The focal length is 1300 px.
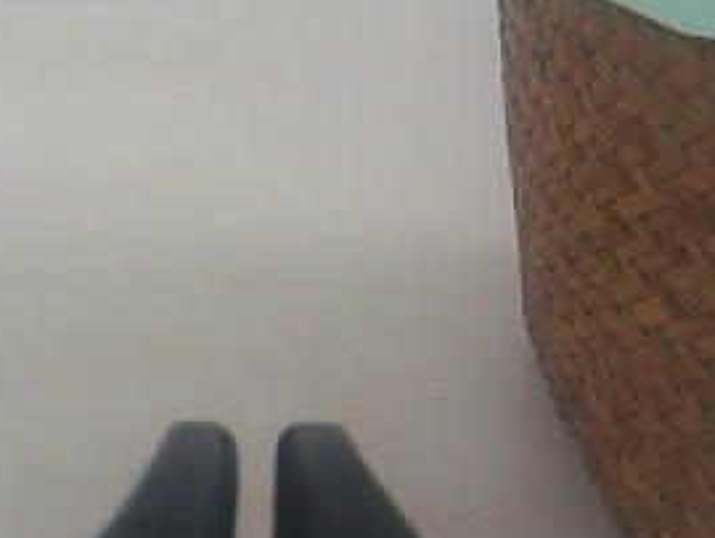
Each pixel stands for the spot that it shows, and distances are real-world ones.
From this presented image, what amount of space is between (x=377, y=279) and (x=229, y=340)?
61 millimetres

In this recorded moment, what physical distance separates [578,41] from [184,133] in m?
0.30

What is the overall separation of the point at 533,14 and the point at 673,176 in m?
0.06

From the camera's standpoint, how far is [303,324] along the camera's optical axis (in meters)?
0.45

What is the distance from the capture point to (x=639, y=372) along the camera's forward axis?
30.9 cm

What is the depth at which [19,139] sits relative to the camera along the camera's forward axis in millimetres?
553

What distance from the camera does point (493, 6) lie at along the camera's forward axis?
65.4 cm

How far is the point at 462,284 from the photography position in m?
0.46

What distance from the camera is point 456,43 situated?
62.0cm

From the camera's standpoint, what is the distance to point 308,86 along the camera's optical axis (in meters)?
0.59

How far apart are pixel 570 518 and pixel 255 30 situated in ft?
1.12

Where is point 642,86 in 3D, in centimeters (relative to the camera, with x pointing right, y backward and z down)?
(5.5, -25.8, -3.6)

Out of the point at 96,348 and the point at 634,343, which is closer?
the point at 634,343

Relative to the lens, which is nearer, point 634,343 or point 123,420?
point 634,343

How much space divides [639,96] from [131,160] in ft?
1.03

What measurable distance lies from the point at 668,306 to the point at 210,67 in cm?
36.2

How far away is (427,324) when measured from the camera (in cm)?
44.4

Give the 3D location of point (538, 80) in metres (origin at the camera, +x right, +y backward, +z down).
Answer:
(0.042, -0.306, -0.044)

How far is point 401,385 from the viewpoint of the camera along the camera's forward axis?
41.9cm

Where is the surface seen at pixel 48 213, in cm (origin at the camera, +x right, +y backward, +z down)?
(-12.1, -50.6, -2.2)
